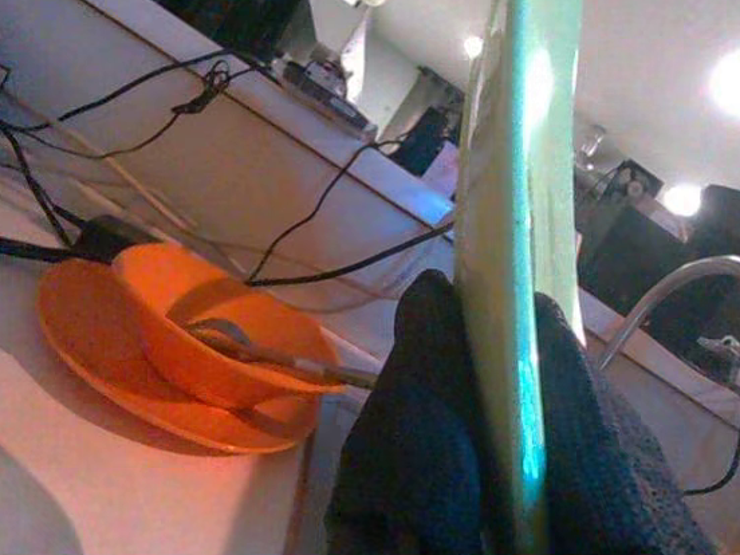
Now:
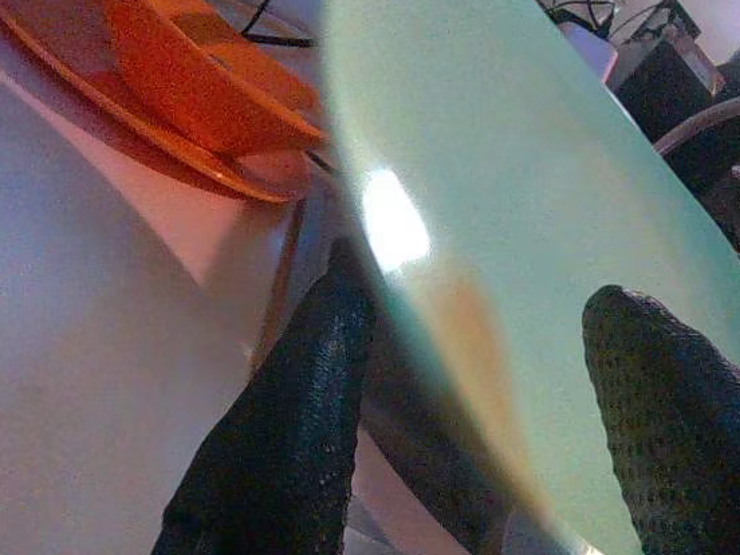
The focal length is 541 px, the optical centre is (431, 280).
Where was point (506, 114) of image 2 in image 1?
hidden
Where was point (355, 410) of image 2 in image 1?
on the gripper
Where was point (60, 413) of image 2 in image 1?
out of view
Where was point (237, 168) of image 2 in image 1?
[253, 416]
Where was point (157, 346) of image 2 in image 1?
out of view
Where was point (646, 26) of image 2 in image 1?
[612, 185]
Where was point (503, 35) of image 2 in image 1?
hidden
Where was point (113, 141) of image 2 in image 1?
[139, 433]
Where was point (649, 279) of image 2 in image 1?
hidden
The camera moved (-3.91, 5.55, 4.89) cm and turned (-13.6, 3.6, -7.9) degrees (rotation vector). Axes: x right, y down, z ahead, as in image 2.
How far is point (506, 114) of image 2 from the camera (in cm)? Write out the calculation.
In image 1: hidden, so can't triangulate
Depth by eye ≈ 18.6 cm
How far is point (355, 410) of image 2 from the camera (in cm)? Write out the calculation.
In image 1: it moves with the camera, so can't triangulate
Depth by eye ≈ 7.4 cm
